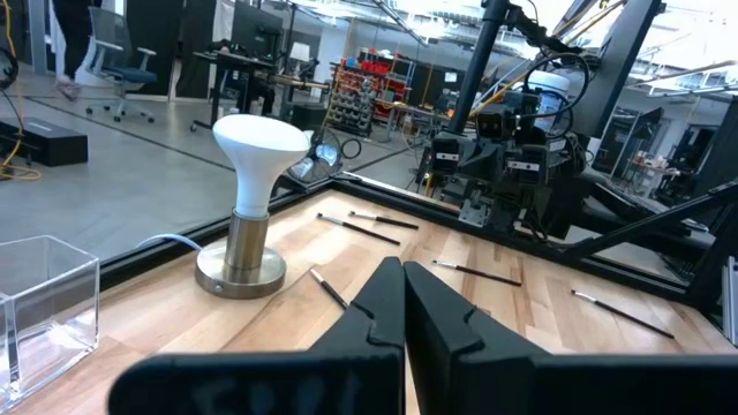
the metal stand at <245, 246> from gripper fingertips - 0.26 m.
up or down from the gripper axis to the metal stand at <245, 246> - Down.
